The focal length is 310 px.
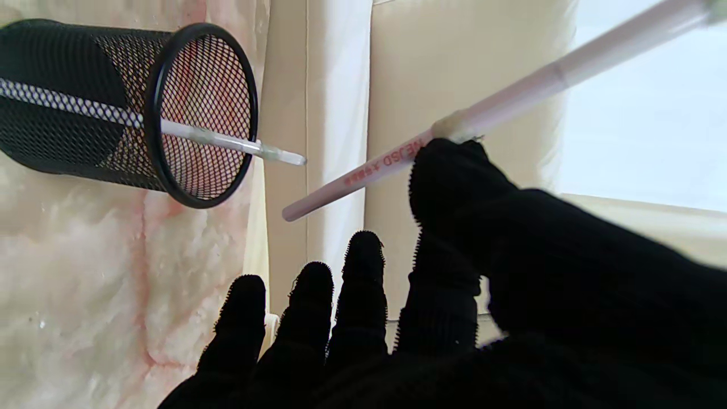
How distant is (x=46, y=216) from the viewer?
0.584 ft

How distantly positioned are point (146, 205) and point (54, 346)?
0.11 metres

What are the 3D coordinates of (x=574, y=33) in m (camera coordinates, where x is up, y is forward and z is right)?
(0.182, 0.330, 0.238)

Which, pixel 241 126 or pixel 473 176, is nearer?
pixel 473 176

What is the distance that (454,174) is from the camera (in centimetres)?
7.9

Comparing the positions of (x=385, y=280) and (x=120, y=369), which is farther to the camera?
(x=385, y=280)

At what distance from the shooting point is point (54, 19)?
16.6cm

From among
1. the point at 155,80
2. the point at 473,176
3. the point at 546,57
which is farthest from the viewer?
the point at 546,57

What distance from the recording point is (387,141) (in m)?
0.38

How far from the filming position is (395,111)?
14.88 inches

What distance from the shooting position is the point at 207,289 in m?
0.37

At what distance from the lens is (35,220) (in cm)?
17.2

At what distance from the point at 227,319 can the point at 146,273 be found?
192 millimetres

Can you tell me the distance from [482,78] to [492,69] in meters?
0.01

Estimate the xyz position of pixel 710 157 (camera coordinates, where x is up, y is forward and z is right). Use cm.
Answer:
(4.8, 31.6, 37.3)

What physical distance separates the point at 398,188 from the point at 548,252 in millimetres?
321

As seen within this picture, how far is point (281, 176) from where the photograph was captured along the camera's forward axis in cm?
37.3
